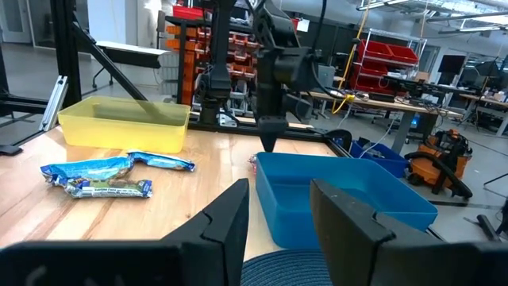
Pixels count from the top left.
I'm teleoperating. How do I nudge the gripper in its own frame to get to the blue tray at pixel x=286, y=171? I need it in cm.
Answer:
Right by 5.0 cm, down by 17.6 cm, forward by 36.7 cm
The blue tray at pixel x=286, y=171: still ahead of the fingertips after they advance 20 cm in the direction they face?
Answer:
Yes
